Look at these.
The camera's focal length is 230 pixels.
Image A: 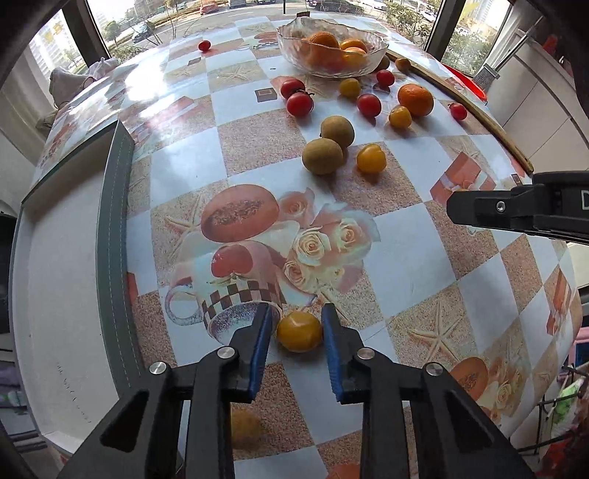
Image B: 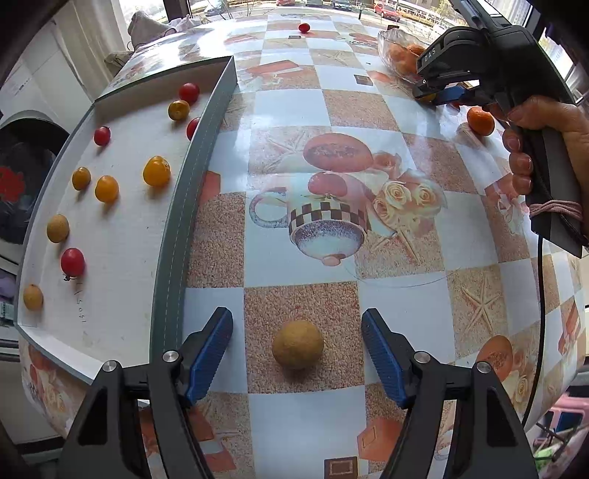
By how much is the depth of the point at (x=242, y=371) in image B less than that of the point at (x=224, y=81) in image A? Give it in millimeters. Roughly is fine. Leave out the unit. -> 84
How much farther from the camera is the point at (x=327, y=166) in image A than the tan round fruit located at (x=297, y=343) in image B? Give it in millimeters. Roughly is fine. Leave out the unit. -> 44
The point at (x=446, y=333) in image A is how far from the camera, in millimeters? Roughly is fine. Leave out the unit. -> 123
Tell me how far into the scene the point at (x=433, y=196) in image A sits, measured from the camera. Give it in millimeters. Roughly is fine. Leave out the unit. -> 153
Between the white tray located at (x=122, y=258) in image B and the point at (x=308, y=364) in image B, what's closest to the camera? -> point at (x=308, y=364) in image B
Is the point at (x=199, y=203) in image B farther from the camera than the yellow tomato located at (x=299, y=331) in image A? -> yes
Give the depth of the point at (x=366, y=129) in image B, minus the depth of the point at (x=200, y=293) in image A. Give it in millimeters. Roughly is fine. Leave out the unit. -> 39
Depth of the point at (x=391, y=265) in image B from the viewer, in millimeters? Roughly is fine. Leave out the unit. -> 132
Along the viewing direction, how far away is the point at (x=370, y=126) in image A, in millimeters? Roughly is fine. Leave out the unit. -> 174
